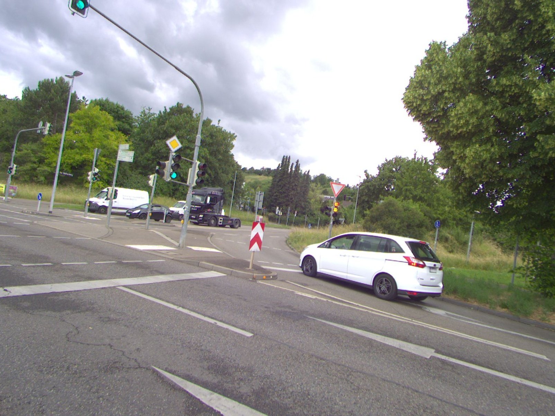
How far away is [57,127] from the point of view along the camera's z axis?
4813cm

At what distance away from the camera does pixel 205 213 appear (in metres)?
32.8

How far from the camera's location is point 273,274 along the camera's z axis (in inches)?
349

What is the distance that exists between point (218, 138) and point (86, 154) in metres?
21.6

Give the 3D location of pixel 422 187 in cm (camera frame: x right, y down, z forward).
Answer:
(1436, -194, 3400)

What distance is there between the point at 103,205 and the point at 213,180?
31702 mm

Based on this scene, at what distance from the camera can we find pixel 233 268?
881cm

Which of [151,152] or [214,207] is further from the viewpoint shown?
[151,152]

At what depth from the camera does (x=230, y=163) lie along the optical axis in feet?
214

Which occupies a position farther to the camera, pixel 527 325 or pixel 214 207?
pixel 214 207

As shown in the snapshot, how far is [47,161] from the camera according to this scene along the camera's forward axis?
146 feet

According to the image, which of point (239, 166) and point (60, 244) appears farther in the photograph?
point (239, 166)

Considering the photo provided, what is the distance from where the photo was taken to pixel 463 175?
1188cm

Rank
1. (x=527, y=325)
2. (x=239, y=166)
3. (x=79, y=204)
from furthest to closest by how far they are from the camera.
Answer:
(x=239, y=166)
(x=79, y=204)
(x=527, y=325)

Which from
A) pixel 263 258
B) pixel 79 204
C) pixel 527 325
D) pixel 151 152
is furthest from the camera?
pixel 151 152

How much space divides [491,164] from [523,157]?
4.74ft

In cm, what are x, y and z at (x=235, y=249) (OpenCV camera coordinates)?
(-192, 183, 1570)

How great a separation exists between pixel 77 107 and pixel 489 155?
55081 mm

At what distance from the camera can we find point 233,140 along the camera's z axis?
206 ft

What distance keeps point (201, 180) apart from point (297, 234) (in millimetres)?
13904

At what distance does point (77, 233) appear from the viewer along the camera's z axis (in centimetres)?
1259

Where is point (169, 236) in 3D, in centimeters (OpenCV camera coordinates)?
(-511, 130, 1617)

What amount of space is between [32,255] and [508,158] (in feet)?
41.3
